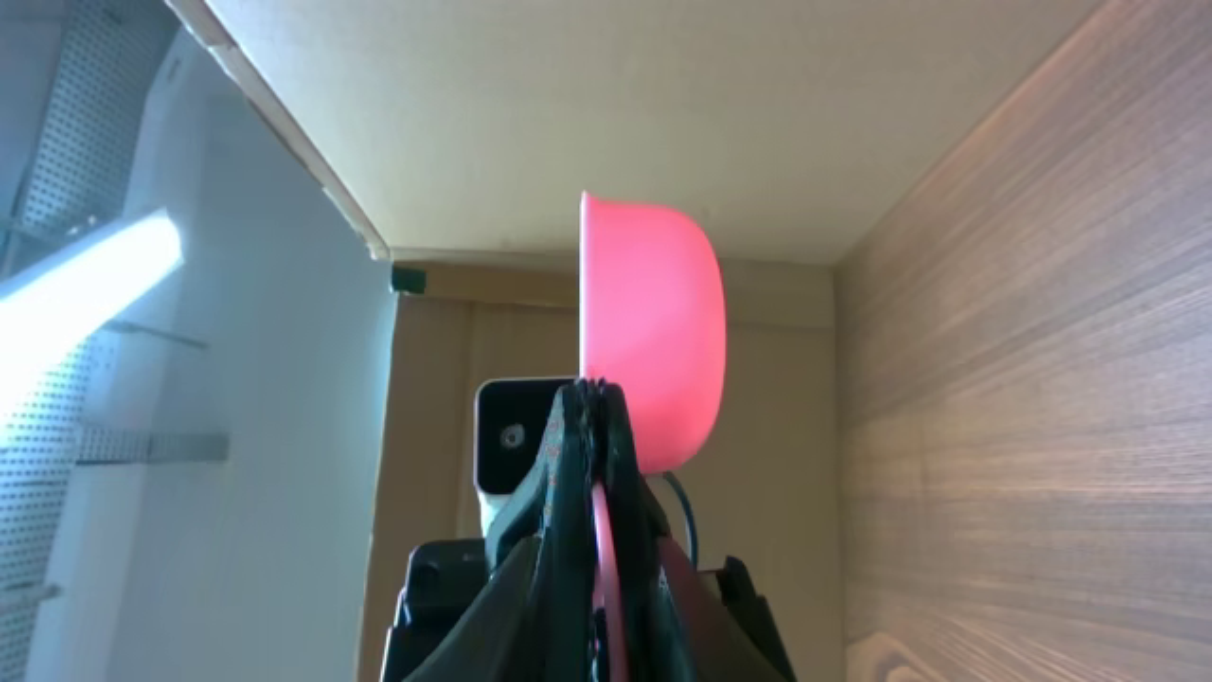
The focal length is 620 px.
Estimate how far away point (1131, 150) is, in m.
0.44
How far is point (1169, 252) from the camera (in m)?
0.41
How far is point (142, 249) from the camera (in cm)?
181.4
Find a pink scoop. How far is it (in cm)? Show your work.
Position in the image: (650, 268)
Edges: (652, 205), (652, 472)
Size in pixels = 472 - 205 = 267 px
Physical size ≈ 6.8 cm
Depth = focal length * physical size / size in pixels = 620 * 6.8 / 267 = 15.8 cm
